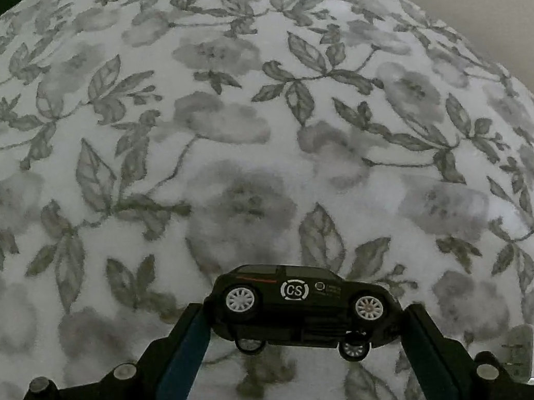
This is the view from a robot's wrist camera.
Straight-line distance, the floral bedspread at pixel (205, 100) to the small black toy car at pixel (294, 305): 16 centimeters.
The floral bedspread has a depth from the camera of 20 centimeters.
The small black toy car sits 10 centimeters from the camera.
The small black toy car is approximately 3 centimeters in width.
